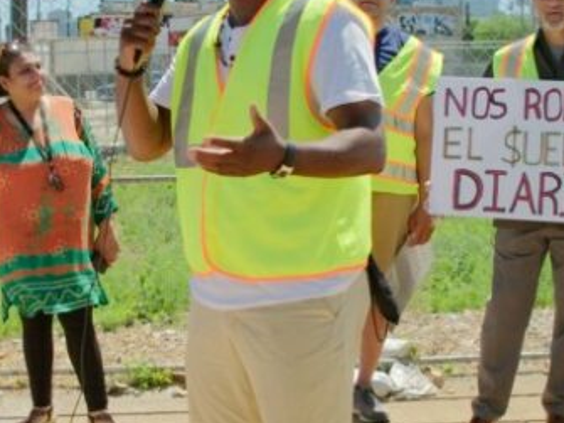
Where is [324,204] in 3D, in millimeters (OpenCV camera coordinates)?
(101, -16, 2950)

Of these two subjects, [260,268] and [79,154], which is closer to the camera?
[260,268]

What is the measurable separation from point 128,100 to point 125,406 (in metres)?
3.27

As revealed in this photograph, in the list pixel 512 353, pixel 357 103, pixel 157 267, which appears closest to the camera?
pixel 357 103

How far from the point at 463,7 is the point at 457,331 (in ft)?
6.58

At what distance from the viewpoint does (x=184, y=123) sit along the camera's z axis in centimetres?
310

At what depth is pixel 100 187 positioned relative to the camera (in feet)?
19.1

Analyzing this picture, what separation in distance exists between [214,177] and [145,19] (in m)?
0.47

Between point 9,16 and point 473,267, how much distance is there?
15.8 ft

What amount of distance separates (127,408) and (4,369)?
3.24 feet

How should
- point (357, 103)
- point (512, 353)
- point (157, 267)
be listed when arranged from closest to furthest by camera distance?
1. point (357, 103)
2. point (512, 353)
3. point (157, 267)

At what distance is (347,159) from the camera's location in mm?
2691

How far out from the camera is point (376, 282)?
323 centimetres

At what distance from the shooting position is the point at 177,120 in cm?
312

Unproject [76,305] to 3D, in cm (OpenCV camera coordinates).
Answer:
(-95, 44, 559)

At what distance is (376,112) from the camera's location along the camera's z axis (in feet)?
9.26

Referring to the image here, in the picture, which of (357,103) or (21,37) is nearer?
(357,103)

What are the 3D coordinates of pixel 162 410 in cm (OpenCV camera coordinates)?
(-61, 101, 615)

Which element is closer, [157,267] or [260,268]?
[260,268]

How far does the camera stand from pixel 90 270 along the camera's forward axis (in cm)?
572

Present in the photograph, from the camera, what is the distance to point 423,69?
5707 mm

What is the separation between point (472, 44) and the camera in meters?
7.05

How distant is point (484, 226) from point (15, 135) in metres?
7.41
